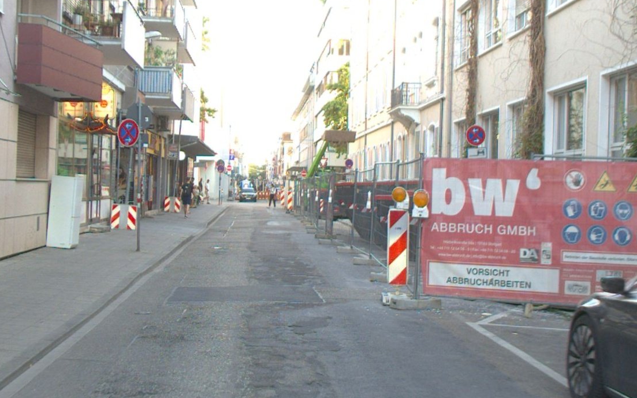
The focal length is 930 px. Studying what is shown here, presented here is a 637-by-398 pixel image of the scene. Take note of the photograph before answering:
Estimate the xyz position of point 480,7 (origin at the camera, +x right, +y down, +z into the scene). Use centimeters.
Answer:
(528, -596, 3058)

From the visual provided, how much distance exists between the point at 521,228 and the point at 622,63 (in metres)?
7.79

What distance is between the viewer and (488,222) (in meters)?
12.5

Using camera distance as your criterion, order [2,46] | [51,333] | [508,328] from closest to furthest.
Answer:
1. [51,333]
2. [508,328]
3. [2,46]

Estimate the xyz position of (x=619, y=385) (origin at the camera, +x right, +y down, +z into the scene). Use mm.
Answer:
(2054, 1214, 6487)

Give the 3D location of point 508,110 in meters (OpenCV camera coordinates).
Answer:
(5.44, -2.42, 26.96)

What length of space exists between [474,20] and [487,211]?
1949cm

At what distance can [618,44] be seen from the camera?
18.9m

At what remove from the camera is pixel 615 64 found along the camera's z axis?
19.1 m

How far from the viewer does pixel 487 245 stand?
12.5 meters

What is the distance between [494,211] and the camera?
489 inches

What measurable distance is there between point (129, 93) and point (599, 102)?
17232mm

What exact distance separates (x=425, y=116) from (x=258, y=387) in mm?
32479

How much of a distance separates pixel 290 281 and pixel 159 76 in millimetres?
20466

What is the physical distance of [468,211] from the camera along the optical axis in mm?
12511

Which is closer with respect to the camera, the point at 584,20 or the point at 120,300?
the point at 120,300

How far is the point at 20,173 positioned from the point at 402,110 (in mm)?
23635

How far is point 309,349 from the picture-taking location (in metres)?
9.18

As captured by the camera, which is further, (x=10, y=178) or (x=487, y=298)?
(x=10, y=178)

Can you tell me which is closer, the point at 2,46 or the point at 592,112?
the point at 2,46

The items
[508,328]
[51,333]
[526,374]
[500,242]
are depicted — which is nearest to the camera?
[526,374]

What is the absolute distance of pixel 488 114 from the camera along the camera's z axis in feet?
96.6

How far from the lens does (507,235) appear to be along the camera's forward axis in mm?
12400
